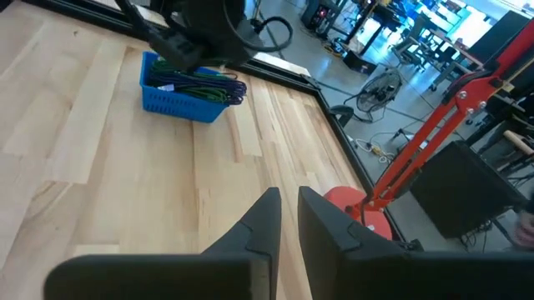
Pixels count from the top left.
gripper advance to level with the blue basket seen at (x=177, y=104) ... 0.360 m
lateral correction for the blue basket seen at (x=177, y=104) ... left
